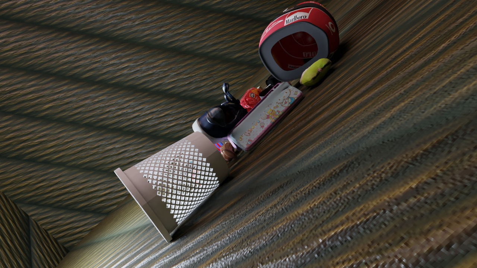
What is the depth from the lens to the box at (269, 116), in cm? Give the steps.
Edge pixels: (234, 146), (293, 86)
Actual size across the line of sight ≈ 21.8 cm
Apparent size = √((293 − 234)² + (146 − 86)²) = 84 px
Focal length ≈ 340 px
Depth = focal length × actual size / apparent size = 340 × 21.8 / 84 = 88.2 cm
